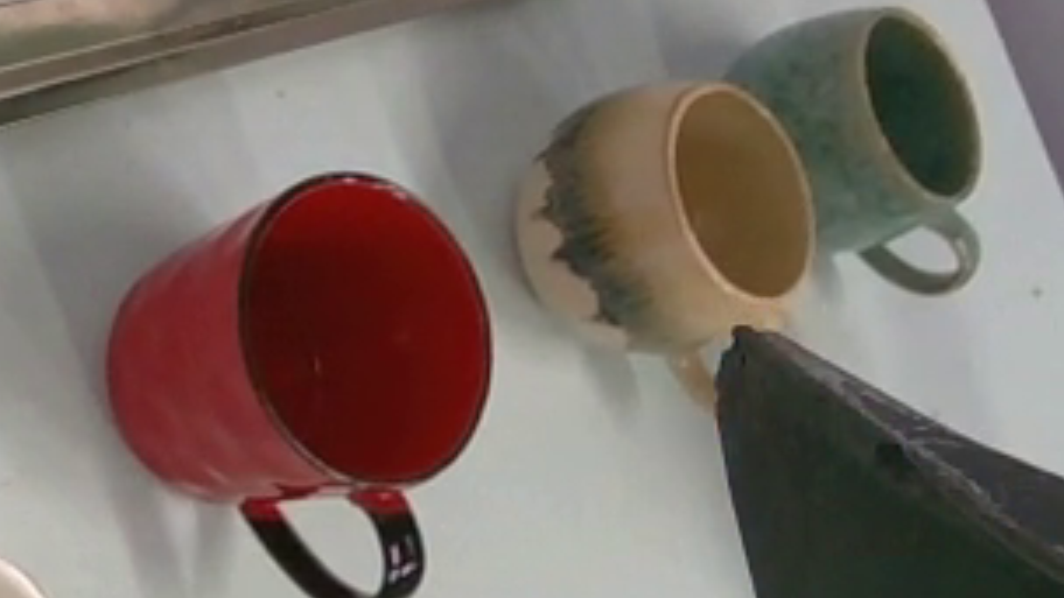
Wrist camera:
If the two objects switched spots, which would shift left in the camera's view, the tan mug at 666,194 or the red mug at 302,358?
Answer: the tan mug
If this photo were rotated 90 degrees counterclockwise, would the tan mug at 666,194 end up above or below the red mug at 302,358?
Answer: above
